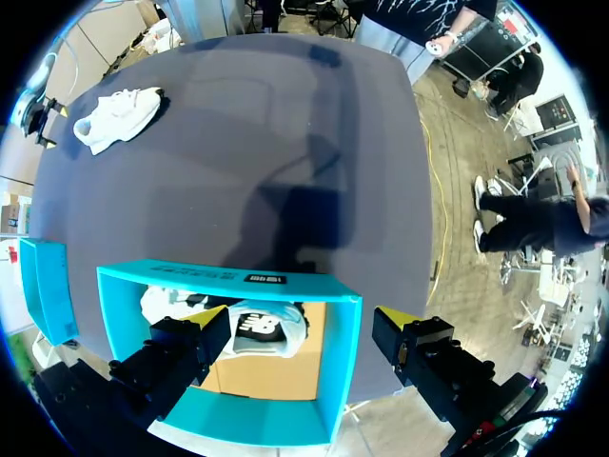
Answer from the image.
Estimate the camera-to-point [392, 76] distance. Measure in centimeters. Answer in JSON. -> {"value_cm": 39}
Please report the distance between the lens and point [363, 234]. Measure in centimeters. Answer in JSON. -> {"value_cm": 36}
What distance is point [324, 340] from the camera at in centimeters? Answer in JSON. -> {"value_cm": 33}
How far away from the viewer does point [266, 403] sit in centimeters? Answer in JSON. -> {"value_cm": 31}
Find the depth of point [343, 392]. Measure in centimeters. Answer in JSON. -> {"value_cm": 21}
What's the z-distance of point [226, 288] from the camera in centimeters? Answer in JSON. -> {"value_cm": 20}
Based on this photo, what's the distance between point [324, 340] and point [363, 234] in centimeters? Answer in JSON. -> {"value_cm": 21}
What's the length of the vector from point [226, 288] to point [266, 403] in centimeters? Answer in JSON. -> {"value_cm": 32}
